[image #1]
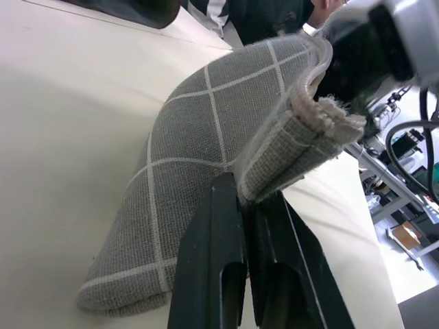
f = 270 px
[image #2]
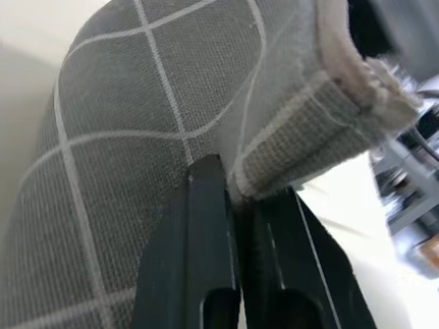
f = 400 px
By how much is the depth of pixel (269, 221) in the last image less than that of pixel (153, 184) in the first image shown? 4.1cm
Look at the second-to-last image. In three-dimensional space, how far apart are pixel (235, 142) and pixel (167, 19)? about 39.8cm
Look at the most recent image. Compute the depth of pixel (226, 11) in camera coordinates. about 12.2cm
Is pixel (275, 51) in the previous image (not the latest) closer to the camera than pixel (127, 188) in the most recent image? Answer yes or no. no
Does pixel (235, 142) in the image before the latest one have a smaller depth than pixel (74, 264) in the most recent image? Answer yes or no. no
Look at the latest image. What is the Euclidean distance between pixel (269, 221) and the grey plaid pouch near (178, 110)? about 5.7cm
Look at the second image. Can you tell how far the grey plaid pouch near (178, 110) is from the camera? about 11.3cm
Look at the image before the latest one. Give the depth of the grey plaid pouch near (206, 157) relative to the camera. about 11.5cm
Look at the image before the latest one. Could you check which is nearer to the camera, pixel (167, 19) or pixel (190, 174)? pixel (190, 174)
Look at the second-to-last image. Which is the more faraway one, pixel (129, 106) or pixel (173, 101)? pixel (129, 106)
